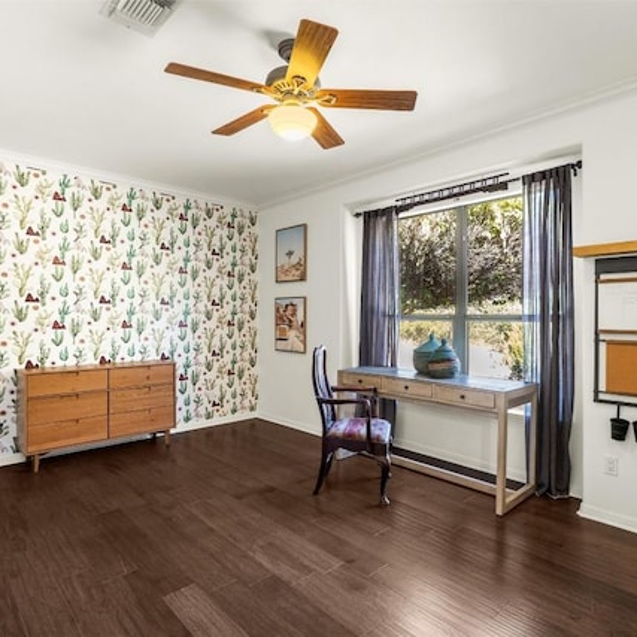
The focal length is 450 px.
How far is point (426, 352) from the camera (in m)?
3.477
